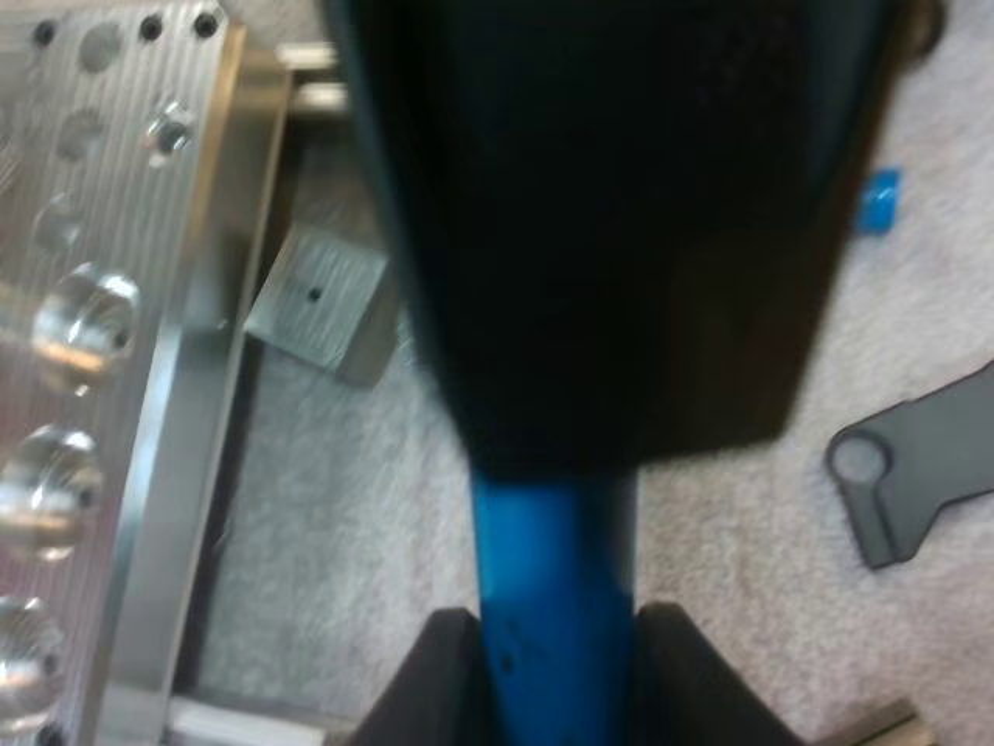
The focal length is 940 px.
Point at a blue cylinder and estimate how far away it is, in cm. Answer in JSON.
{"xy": [552, 597], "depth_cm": 8.5}
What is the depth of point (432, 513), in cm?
31.4
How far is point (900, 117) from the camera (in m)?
0.290
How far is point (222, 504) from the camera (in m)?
0.339
